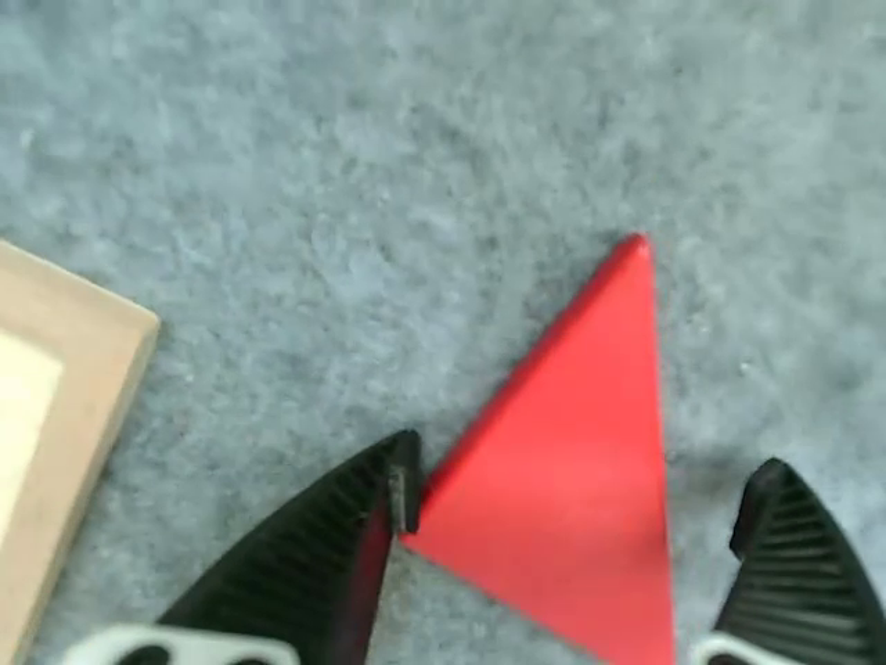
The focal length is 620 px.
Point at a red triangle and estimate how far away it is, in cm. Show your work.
Pixel: (543, 511)
Opposite edges: (446, 460), (660, 449)
Size in the image = sqrt((660 - 446)**2 + (460 - 449)**2) = 214 px
Physical size ~ 3.8 cm
Distance from the camera = focal length * physical size / size in the image = 620 * 3.8 / 214 = 11.0 cm
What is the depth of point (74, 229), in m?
0.103
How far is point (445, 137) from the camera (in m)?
0.099
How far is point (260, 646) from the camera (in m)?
0.073
